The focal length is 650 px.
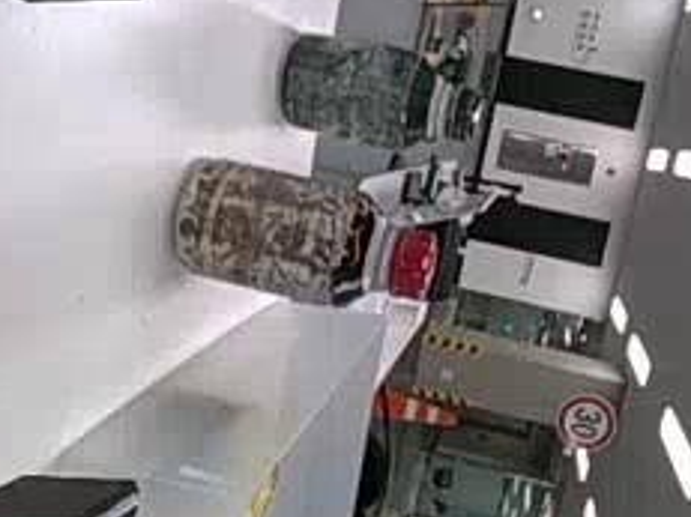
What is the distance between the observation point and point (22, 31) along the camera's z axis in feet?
0.759

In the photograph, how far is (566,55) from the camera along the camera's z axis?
306.01 inches

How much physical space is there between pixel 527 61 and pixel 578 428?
506.8 cm

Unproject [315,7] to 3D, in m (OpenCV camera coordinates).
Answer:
(-0.020, -0.178, 0.463)

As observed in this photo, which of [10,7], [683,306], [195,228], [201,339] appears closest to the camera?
[10,7]

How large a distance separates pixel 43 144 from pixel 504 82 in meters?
8.450

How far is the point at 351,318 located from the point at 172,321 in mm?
163

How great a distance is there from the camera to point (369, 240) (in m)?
0.329

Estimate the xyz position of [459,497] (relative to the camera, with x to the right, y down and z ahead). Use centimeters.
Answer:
(162.1, 338.5, 908.6)

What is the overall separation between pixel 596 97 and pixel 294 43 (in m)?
8.243

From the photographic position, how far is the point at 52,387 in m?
0.289

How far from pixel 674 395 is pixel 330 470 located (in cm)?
545.7

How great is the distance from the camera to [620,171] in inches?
310.97

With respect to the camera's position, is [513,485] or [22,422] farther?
[513,485]

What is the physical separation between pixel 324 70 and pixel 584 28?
826.9cm

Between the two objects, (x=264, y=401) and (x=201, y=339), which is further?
(x=201, y=339)

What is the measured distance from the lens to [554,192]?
8.233 meters

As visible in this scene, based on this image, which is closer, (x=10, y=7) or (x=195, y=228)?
(x=10, y=7)

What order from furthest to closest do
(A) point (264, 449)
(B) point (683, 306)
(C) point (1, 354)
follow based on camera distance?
1. (B) point (683, 306)
2. (A) point (264, 449)
3. (C) point (1, 354)

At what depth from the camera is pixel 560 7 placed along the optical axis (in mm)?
7648

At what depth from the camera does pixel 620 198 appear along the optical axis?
7960 millimetres

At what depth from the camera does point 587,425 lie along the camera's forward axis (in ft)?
15.268

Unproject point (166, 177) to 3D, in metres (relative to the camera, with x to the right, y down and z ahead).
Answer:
(-0.085, -0.040, 0.333)
